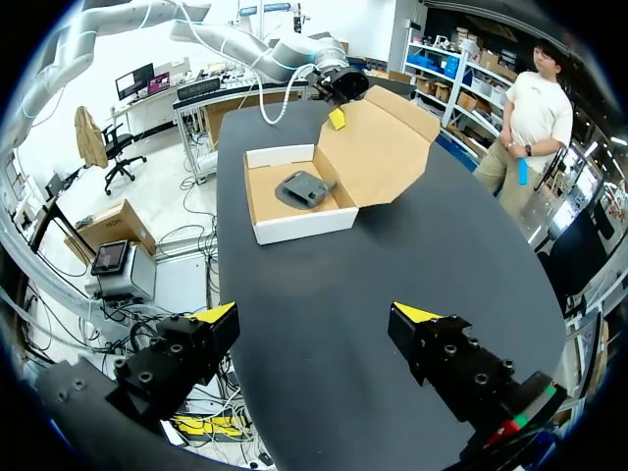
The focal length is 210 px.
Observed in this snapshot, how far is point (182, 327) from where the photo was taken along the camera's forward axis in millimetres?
64

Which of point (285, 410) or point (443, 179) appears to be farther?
point (443, 179)

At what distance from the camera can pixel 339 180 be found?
0.330 metres

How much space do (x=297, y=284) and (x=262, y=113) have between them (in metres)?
0.561

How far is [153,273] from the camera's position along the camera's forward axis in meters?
0.857

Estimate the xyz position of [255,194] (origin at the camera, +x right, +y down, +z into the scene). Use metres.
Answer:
(-0.104, -0.071, 0.339)

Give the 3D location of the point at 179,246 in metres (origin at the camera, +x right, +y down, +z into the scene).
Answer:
(-0.871, 0.067, 1.105)

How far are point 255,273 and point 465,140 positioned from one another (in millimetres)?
2903

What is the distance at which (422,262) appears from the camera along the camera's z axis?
280 millimetres

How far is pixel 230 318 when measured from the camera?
97mm

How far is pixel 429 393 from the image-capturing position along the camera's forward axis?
163 millimetres

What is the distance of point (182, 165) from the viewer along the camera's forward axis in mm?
1677

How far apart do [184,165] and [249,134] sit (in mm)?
1693

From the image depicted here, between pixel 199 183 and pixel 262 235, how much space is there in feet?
5.183

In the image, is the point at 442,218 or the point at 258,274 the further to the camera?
the point at 442,218

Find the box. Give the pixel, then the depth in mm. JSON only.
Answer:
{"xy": [305, 224], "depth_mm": 274}

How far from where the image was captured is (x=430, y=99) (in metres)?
2.528

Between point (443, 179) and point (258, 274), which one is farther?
point (443, 179)
